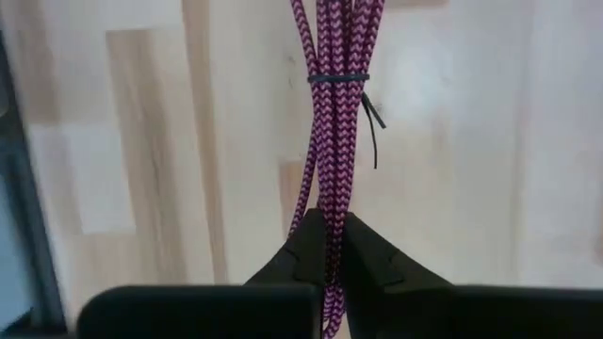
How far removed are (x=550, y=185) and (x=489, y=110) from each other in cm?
5.4

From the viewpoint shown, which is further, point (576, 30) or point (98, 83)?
point (98, 83)

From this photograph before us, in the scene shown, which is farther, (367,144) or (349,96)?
(367,144)

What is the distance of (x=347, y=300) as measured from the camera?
0.09 meters

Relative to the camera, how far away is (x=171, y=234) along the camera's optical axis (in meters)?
0.20

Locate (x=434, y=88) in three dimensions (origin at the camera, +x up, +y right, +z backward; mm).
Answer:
(44, 70, -163)

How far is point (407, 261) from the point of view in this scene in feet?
0.23

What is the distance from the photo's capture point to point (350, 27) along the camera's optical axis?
0.298ft

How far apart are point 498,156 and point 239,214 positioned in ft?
0.50

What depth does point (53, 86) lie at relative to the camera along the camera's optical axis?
7.35 inches

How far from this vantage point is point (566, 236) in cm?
17.1

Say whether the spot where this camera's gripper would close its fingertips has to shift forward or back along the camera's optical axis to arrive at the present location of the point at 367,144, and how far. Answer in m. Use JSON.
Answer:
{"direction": "forward", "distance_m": 0.064}

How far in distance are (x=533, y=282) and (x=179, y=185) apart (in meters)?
0.22

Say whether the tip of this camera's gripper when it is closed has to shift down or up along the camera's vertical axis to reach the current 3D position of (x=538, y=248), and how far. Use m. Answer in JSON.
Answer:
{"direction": "down", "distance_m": 0.025}

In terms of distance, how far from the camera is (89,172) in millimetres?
196

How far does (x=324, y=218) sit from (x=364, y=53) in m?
0.05

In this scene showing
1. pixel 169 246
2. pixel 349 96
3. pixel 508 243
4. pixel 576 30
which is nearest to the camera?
pixel 349 96

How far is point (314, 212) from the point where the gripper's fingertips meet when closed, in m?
0.01

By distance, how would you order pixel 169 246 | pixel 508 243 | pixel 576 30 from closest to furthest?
1. pixel 576 30
2. pixel 508 243
3. pixel 169 246

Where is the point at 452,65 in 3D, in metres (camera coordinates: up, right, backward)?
(0.056, 0.078, -0.160)

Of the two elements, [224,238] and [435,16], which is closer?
[435,16]

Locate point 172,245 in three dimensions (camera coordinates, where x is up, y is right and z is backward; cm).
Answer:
(-4.8, -8.5, -20.0)

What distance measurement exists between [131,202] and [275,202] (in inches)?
3.73

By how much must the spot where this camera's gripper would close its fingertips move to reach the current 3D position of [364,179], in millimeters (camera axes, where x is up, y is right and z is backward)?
(14, 24, -68)

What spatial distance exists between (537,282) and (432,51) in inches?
5.74

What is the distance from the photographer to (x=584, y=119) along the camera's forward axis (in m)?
0.16

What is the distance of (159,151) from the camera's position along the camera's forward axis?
0.19 metres
